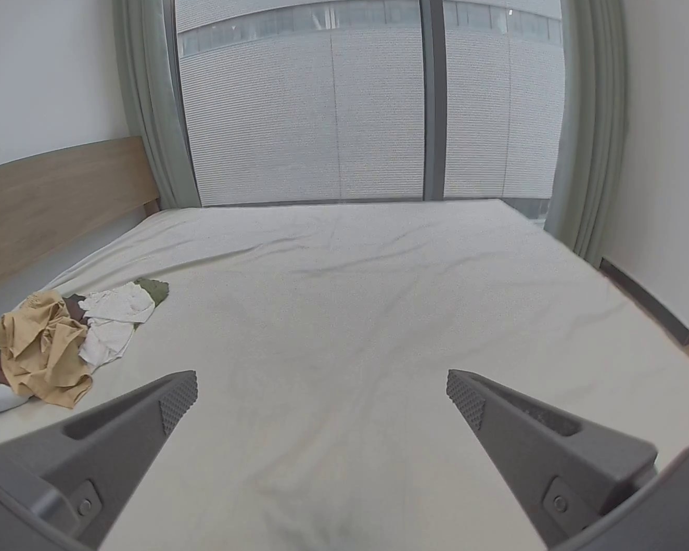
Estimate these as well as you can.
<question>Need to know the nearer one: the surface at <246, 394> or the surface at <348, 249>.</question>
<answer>the surface at <246, 394></answer>
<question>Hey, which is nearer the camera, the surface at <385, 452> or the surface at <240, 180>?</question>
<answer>the surface at <385, 452></answer>
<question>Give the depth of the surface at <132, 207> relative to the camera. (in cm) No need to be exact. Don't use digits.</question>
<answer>one hundred sixteen centimetres</answer>
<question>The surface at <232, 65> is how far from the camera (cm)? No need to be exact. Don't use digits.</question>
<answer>one hundred ten centimetres</answer>
